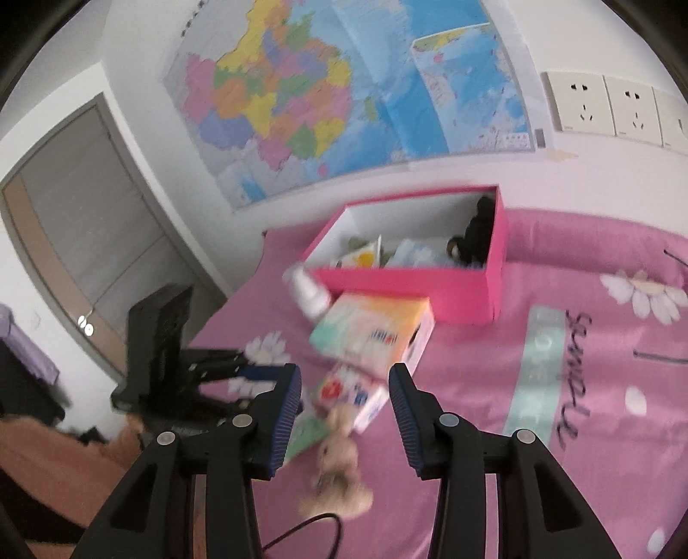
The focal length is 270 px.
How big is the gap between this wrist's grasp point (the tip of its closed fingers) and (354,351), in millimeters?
150

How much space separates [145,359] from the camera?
0.480ft

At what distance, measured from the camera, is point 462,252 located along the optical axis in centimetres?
30.4

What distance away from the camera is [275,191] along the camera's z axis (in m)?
0.64

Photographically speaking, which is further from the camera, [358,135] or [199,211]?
[199,211]

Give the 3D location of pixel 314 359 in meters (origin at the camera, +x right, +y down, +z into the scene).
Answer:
(-0.044, 0.080, 0.360)

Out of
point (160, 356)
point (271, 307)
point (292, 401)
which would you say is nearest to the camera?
point (292, 401)

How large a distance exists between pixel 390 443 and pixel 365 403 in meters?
0.05

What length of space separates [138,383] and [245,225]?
0.83 m

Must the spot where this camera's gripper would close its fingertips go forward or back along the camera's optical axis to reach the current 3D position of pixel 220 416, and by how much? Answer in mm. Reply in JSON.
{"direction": "forward", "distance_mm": 41}

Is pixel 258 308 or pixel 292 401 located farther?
pixel 258 308

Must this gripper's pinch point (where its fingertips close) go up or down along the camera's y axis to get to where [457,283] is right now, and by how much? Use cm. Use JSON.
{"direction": "up", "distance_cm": 5.5}

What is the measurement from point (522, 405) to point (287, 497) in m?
0.25

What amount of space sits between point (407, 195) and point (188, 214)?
1.25m

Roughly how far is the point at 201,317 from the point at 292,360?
135.9 cm

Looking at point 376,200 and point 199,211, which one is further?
point 199,211

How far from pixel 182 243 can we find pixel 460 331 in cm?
155.6

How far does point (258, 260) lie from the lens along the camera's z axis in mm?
1019

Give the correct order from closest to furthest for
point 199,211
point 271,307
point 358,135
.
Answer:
point 358,135 → point 271,307 → point 199,211

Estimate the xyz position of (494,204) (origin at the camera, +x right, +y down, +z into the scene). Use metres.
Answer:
(0.186, -0.123, 0.280)

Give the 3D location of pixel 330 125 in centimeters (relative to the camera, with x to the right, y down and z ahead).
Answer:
(-3.0, -32.3, 40.6)

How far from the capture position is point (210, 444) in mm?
66

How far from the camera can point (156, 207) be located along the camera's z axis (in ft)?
3.81

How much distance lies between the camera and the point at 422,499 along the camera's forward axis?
0.17 m

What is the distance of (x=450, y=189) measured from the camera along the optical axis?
1.111 ft

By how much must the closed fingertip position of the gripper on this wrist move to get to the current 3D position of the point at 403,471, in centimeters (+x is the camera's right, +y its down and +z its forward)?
(5.1, 11.8, 7.3)

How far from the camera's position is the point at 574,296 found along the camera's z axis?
0.24 meters
